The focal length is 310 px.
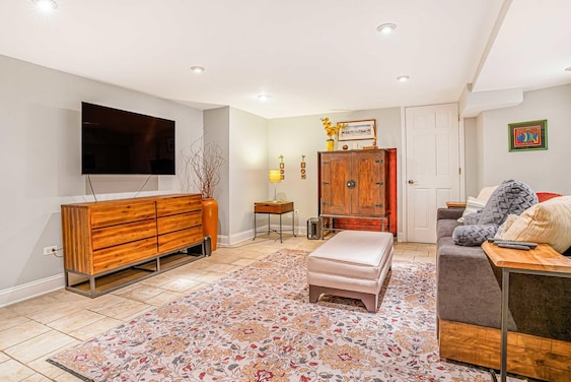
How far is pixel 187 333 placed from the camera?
7.46 feet

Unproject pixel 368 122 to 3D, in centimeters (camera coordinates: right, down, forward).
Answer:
(145, -120, 547)

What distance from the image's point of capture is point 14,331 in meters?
2.34

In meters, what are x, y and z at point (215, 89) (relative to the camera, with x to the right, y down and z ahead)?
(-0.93, -1.34, 4.07)

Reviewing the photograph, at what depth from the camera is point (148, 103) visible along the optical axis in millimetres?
4288

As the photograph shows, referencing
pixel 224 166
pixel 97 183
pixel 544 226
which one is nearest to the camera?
pixel 544 226

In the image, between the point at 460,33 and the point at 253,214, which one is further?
the point at 253,214

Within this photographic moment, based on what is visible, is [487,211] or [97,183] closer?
[487,211]

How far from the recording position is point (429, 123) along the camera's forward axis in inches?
202

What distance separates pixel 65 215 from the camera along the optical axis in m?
3.16

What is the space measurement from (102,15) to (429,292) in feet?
11.8

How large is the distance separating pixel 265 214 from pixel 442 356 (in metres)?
4.42

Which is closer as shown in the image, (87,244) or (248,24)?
(248,24)

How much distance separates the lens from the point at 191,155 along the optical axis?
5.02 meters

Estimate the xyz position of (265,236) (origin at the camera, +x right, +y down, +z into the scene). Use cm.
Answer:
(-39, 84, 585)

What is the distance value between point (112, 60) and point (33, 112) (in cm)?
95

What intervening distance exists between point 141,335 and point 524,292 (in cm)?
243

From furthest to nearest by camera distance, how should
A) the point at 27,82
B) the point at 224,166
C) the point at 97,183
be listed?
the point at 224,166 > the point at 97,183 > the point at 27,82

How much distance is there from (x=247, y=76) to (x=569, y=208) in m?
3.06

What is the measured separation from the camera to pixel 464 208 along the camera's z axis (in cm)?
405

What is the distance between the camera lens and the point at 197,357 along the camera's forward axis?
198cm

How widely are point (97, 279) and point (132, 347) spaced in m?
1.81

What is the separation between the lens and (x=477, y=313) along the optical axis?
1.79 m
